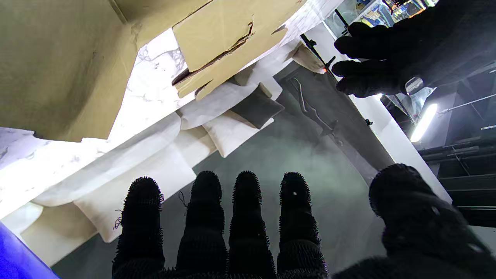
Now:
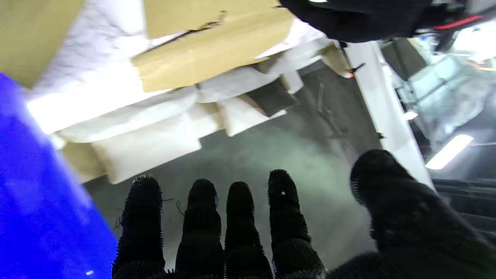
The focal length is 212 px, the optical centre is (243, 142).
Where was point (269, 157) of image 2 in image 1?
[268, 168]
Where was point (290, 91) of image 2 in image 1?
[272, 98]
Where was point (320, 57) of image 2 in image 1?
[292, 59]
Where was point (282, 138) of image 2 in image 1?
[277, 147]
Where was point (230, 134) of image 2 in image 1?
[224, 154]
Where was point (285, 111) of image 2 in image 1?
[272, 119]
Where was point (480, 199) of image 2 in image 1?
[465, 159]
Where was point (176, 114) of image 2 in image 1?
[163, 148]
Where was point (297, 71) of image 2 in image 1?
[274, 77]
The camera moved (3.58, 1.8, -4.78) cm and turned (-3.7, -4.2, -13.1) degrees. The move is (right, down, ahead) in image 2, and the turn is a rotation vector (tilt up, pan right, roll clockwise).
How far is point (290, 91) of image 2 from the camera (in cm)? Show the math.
Same point in image 1: (272, 98)
Lens distortion: small
Corrected for the turn = (272, 98) rotated by (3.7, 4.2, 13.1) degrees = (300, 93)
Disparity in x = 300 − 290 = 10 px
Pixels from centre = 300 − 243 = 57 px
Depth = (focal length × move right − pixels from centre × move ahead) ÷ disparity = (212 × 3.58 − 57 × (-4.78)) ÷ 10 = (758.96 − (-272.46)) ÷ 10 = 1031.42 ÷ 10 = 103.1 cm
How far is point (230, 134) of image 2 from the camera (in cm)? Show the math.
Same point in image 1: (224, 154)
Lens distortion: small
Corrected for the turn = (224, 154) rotated by (3.7, 4.2, 13.1) degrees = (239, 138)
Disparity in x = 239 − 230 = 9 px, too small to triangulate
Estimated depth ≈ 84.5 cm
